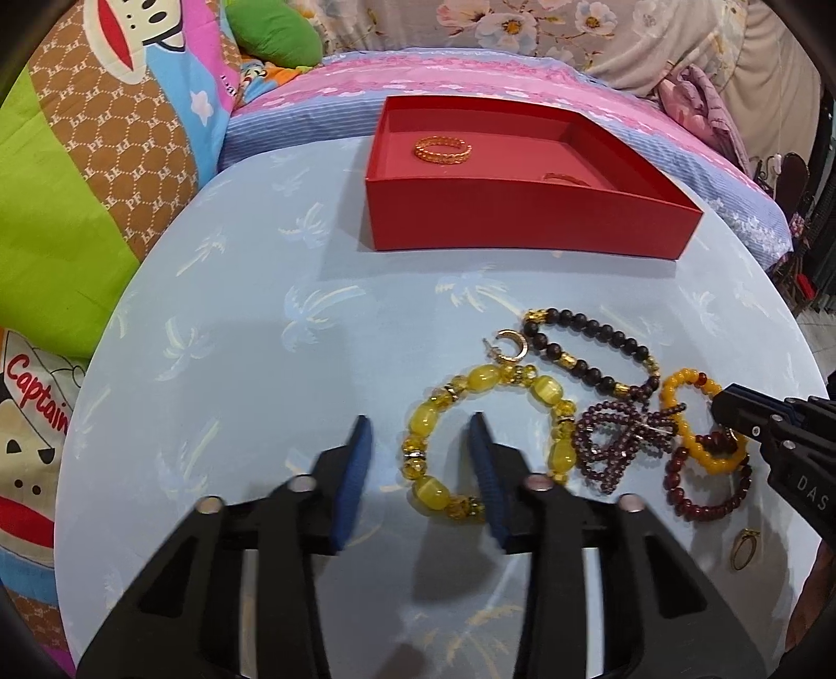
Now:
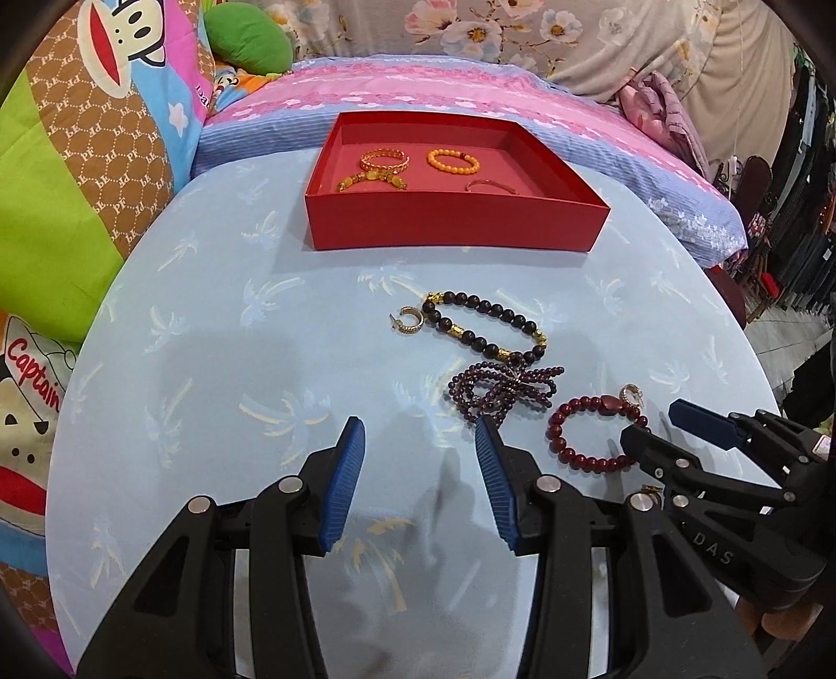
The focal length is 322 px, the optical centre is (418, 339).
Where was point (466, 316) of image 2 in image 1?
[572, 339]
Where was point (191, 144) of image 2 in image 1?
[217, 135]
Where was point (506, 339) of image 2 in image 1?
[617, 369]
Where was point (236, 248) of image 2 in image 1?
[273, 247]
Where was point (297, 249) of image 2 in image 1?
[351, 248]
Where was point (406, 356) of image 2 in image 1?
[508, 395]
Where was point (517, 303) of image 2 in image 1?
[624, 322]
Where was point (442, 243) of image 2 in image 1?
[531, 245]
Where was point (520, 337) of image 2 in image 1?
[631, 365]
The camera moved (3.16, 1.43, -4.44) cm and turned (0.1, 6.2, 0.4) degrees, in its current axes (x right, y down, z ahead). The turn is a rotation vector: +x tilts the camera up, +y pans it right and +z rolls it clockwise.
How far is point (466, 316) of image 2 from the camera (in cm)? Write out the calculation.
Same point in image 1: (572, 339)
Lens distortion: too large to triangulate
Depth ≈ 20.3 cm
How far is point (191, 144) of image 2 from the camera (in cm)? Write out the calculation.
Same point in image 1: (217, 135)
Lens distortion: too large to triangulate
Depth ≈ 32.3 cm
